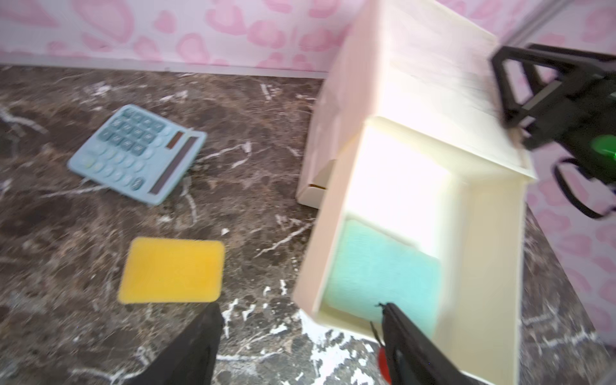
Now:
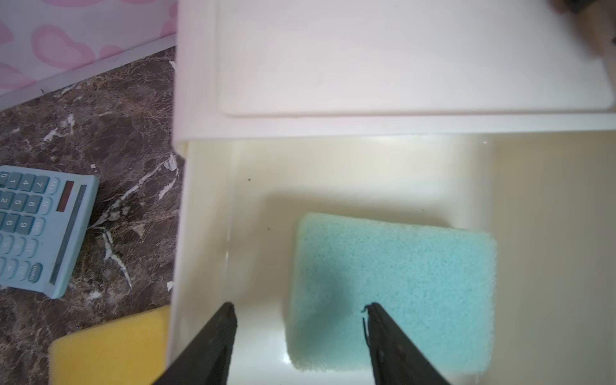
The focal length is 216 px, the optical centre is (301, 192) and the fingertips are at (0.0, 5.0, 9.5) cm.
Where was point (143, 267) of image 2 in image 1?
[208, 211]
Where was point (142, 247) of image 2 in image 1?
[211, 196]
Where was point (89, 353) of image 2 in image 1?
[160, 256]
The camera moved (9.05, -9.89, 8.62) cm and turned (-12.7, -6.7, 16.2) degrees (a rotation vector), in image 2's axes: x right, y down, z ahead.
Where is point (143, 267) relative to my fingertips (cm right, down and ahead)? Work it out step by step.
In image 1: (208, 211)
Lens distortion: small
With the camera's turn undone = (208, 211) rotated by (12.7, 6.7, -16.2) degrees = (239, 184)
Shift in x = 239 - 143 = 96 px
Pixels from centre = 239 - 301 = -62 px
Depth = (focal length * move right - pixels from centre * move ahead) / shift = (216 * 9.05 - (-62) * 8.62) / 96 = (1954.8 - (-534.44)) / 96 = 2489.24 / 96 = 25.9 cm
Right of the camera ≈ -18.9 cm
Down from the camera ≈ 8.4 cm
Offset = (right, down, depth) - fingertips = (-18.9, 8.4, 25.9) - (0.0, 5.0, 9.5) = (-18.9, 3.4, 16.4) cm
Would the fingertips close on that exact spot? no
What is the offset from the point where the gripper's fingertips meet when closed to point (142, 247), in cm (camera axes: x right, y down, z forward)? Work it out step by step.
In image 1: (211, 196)
Lens distortion: small
With the camera's turn undone = (211, 196) rotated by (12.7, 6.7, -16.2) degrees = (236, 170)
Shift in x = 236 - 142 = 94 px
Pixels from centre = 236 - 301 = -65 px
Depth = (focal length * move right - pixels from centre * move ahead) / shift = (216 * 9.05 - (-65) * 8.62) / 94 = (1954.8 - (-560.3)) / 94 = 2515.1 / 94 = 26.8 cm
Right of the camera ≈ -19.7 cm
Down from the camera ≈ 6.4 cm
Offset = (right, down, depth) - fingertips = (-19.7, 6.4, 26.8) - (0.0, 5.0, 9.5) = (-19.7, 1.4, 17.3) cm
Would the fingertips close on that exact spot? no
